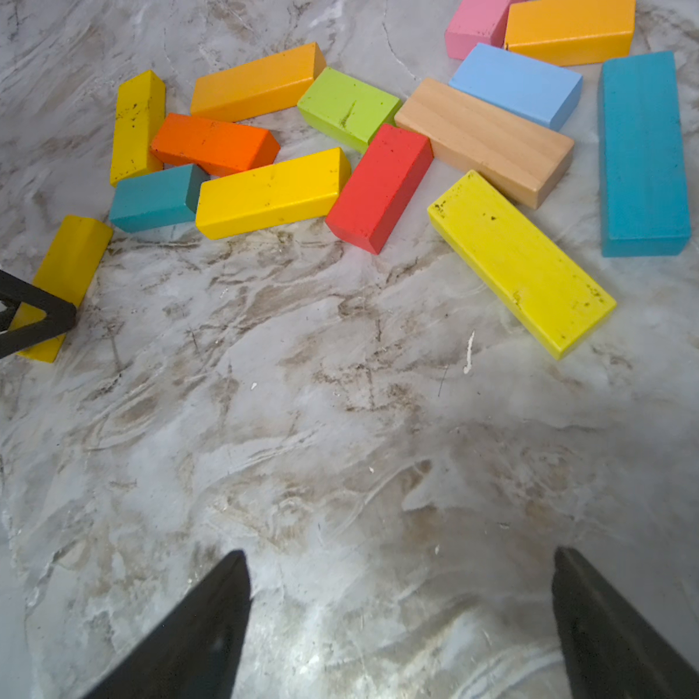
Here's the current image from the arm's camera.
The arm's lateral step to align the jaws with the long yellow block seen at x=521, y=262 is 4.9 centimetres right.
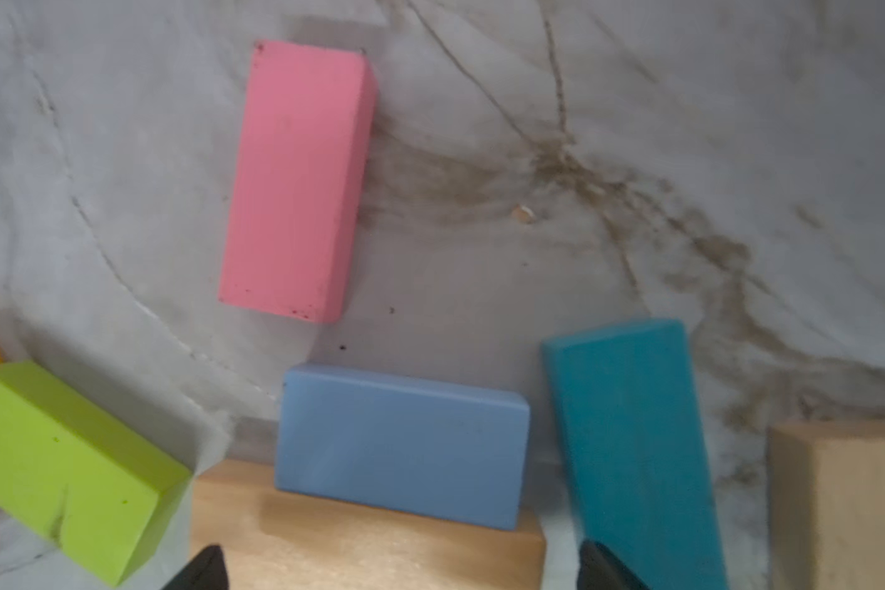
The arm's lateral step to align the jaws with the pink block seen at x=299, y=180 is 2.6 centimetres left.
